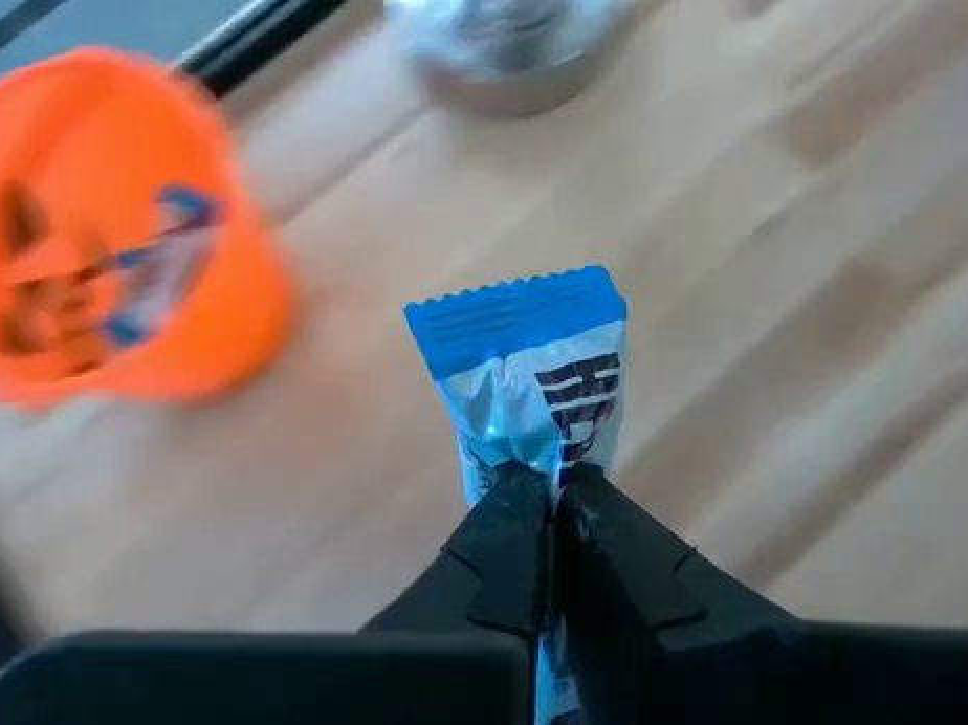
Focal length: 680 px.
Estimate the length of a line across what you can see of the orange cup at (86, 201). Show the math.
Physical span ≈ 14.3 cm
Edges: (80, 51), (95, 392)
Span in pixels = sqrt((95 - 80)^2 + (392 - 51)^2) = 341 px
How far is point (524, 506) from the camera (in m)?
0.087
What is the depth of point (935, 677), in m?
0.035
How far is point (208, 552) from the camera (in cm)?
34.9
